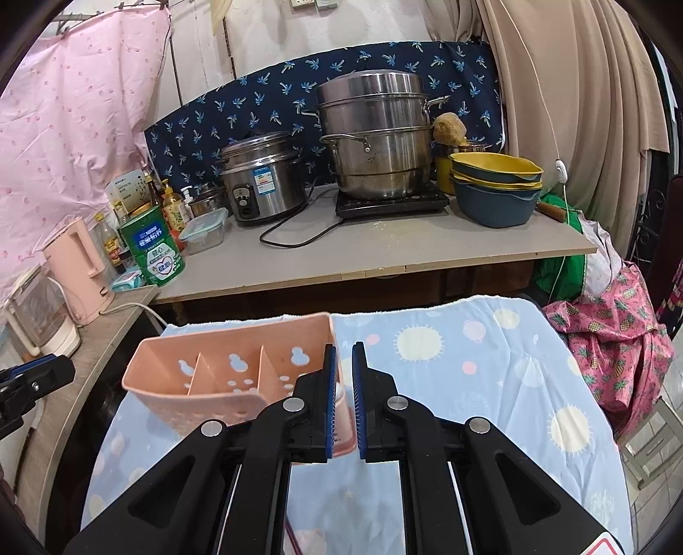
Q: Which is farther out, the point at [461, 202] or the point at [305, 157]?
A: the point at [305, 157]
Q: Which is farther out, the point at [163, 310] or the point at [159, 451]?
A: the point at [163, 310]
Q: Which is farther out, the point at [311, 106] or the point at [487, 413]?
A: the point at [311, 106]
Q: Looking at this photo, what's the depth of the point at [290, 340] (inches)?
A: around 8.3 inches
